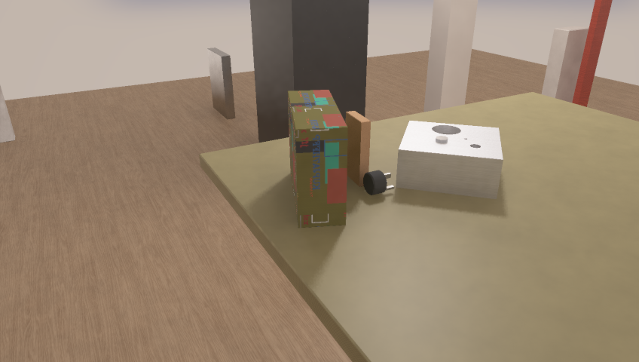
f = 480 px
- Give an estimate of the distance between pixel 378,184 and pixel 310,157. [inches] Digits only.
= 6.5
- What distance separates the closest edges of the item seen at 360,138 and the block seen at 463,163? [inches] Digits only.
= 1.9
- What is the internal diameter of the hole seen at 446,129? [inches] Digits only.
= 2.1
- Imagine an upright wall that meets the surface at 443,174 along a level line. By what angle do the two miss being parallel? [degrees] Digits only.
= 0
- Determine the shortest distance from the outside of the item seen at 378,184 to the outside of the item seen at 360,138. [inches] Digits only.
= 0.4
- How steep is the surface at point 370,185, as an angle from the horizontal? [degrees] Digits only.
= 89
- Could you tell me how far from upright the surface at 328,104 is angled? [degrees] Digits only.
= 90
